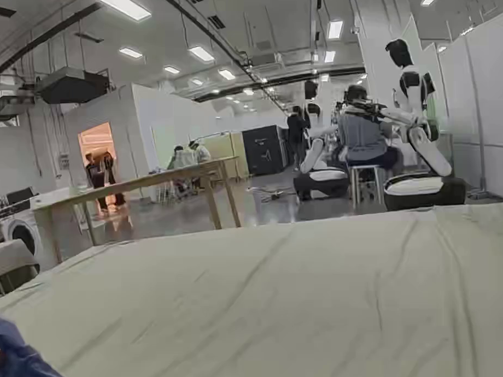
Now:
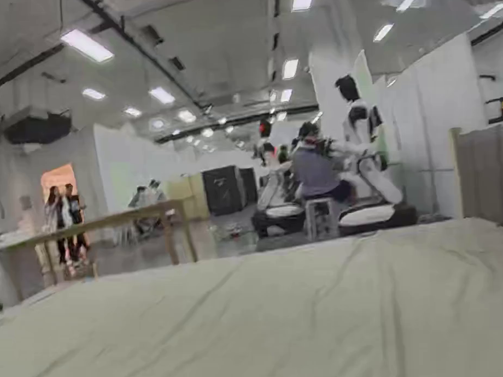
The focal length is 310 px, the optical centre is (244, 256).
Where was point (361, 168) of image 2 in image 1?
[411, 136]
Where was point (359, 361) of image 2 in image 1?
[430, 364]
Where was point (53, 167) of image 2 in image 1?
[91, 126]
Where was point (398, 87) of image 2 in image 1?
[448, 55]
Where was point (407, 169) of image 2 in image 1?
[456, 140]
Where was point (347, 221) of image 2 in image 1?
[394, 190]
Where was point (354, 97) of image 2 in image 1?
[405, 62]
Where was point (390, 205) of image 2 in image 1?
[439, 177]
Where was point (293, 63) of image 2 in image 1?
[338, 23]
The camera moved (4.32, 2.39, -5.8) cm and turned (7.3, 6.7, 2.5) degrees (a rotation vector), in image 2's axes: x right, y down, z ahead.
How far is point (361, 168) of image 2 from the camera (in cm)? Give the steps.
Match in image 1: (411, 136)
Lens distortion: too large to triangulate
Depth ≈ 251.6 cm
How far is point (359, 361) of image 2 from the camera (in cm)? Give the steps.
Match in image 1: (430, 364)
Lens distortion: too large to triangulate
Depth ≈ 39.7 cm
